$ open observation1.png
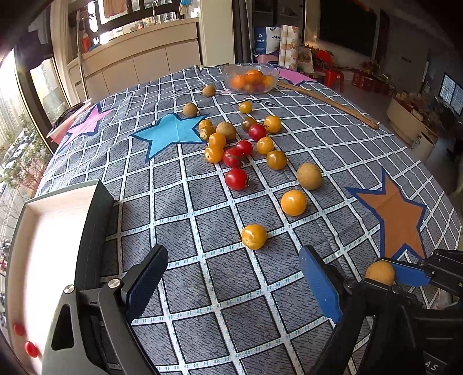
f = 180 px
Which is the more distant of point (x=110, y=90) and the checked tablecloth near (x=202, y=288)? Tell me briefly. Looks like point (x=110, y=90).
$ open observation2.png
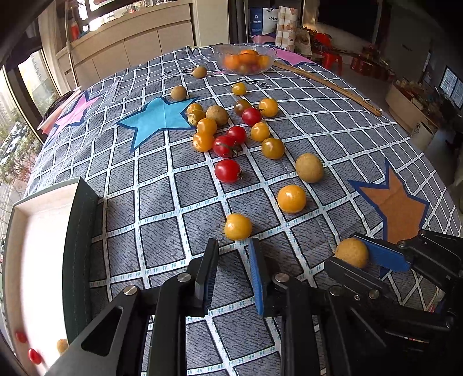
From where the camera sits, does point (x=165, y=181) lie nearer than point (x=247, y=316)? No
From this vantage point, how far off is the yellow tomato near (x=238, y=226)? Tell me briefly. Around 0.122m.
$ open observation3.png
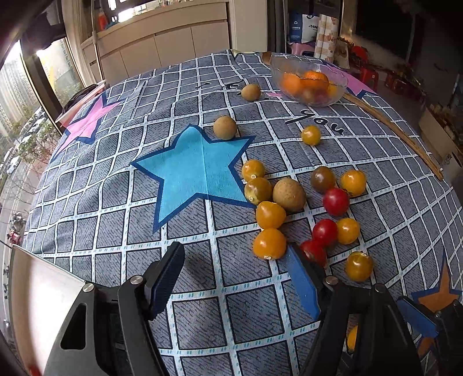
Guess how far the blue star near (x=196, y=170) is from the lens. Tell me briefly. Roughly 0.166m.
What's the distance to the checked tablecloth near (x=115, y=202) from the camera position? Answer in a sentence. I'd estimate 0.153m.
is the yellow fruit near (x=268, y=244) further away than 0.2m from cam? No
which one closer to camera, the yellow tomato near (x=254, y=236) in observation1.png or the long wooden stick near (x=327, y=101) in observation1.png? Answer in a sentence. The yellow tomato is closest.
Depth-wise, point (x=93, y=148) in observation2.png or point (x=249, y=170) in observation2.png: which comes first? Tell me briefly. Looks like point (x=249, y=170) in observation2.png.
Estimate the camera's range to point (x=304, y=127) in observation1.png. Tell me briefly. Around 0.246m.
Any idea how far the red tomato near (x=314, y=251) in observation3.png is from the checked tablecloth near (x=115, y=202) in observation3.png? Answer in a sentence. My estimate is 0.181m.
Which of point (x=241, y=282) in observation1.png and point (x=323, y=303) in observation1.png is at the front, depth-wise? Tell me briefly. Closer: point (x=323, y=303) in observation1.png
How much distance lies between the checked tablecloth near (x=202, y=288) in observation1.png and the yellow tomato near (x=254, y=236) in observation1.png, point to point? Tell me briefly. About 0.057m.
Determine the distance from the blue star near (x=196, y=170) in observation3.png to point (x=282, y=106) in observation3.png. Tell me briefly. Close to 0.157m.
